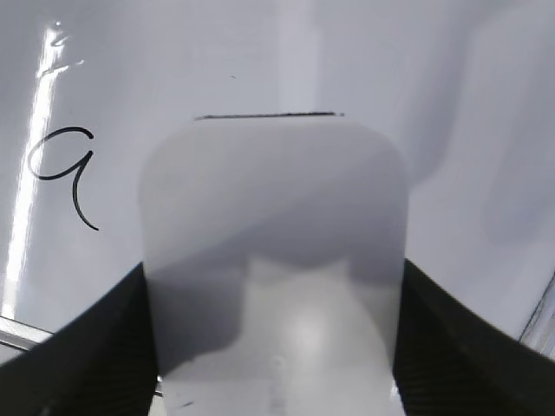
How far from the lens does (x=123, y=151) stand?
0.801ft

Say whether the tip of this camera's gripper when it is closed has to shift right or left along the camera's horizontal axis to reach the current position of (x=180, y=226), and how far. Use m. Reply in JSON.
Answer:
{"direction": "left", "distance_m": 0.023}

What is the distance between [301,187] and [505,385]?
57mm

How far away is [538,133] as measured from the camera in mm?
219

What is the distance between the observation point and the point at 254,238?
10.5 centimetres

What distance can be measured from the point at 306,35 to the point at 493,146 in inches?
4.45

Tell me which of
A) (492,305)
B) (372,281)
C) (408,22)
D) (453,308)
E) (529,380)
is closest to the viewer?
(529,380)

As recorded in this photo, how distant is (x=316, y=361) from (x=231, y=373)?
24 mm

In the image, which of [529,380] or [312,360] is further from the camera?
[312,360]

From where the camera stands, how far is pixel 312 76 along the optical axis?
0.224 m

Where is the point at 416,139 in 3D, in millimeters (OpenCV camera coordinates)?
(73, -28, 227)

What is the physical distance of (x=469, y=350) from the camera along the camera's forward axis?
7.3cm

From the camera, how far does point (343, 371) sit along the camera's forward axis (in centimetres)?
11.8

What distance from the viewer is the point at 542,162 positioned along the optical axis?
0.223m

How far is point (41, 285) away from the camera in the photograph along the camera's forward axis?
0.896ft

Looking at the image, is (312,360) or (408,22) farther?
(408,22)

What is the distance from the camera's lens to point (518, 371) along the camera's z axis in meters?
0.066

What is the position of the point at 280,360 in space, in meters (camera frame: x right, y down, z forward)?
(0.000, 0.046, 0.116)

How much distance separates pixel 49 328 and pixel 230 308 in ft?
0.749

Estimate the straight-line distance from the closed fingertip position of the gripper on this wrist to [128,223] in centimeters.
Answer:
16.2

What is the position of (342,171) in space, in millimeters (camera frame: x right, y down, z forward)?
(15, -5, 104)

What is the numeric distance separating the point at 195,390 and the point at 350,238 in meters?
0.060

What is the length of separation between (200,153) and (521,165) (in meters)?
0.191

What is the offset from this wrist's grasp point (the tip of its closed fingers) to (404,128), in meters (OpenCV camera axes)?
(0.068, -0.059, 0.106)

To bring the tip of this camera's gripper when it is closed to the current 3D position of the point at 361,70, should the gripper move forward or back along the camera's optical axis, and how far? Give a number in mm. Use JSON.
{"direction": "forward", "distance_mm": 100}

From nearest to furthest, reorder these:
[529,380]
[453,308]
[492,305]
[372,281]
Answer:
[529,380] → [453,308] → [372,281] → [492,305]
